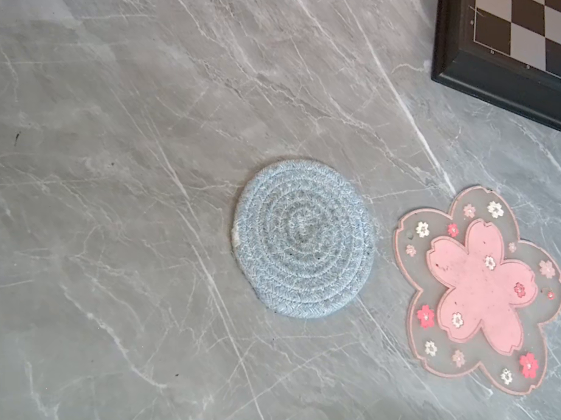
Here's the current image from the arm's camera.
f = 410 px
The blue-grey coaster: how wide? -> 0.102 m
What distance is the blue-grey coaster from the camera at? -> 0.289 m
